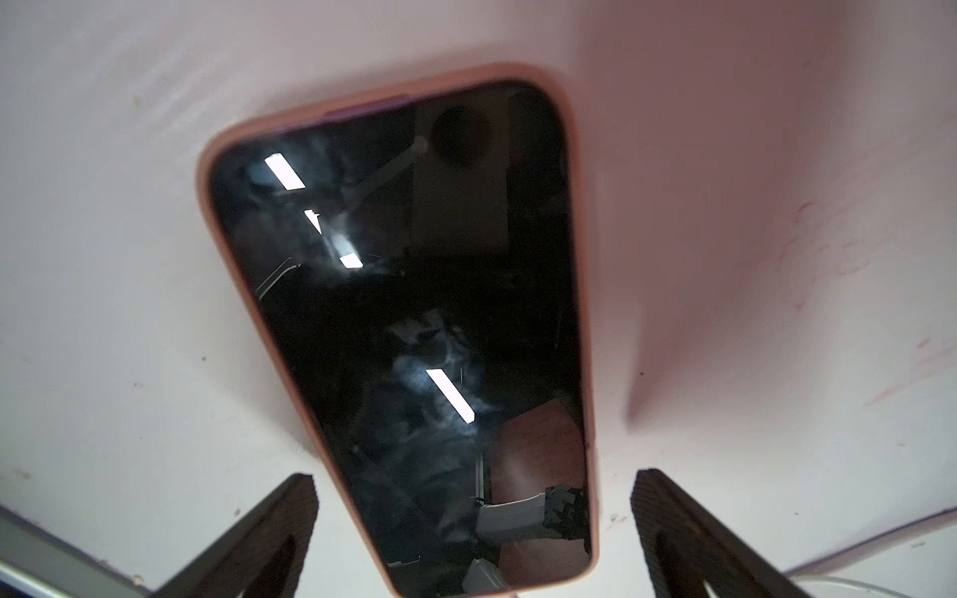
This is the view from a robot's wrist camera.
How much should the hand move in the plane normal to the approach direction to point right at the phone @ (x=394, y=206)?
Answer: Left: 1.8 centimetres, up: 7.1 centimetres.
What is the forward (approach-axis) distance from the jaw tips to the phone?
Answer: 1.4 centimetres.
